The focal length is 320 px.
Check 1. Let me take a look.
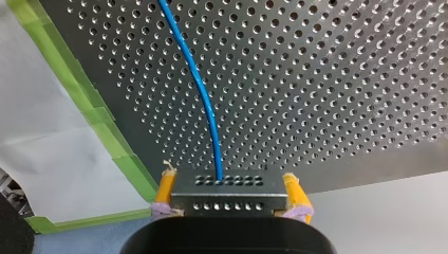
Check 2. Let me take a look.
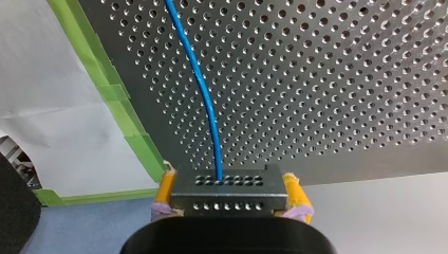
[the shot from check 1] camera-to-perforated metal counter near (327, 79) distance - 38cm
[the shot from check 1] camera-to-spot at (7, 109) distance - 48cm
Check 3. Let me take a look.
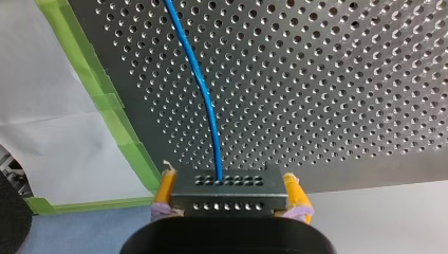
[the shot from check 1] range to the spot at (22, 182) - 60cm
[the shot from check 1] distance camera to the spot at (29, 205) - 67cm
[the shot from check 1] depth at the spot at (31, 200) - 63cm
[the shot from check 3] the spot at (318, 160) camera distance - 46cm
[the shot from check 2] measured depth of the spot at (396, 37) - 34cm
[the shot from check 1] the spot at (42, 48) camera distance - 39cm
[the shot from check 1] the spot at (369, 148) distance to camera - 43cm
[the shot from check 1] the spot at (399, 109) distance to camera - 39cm
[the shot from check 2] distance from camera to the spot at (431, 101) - 38cm
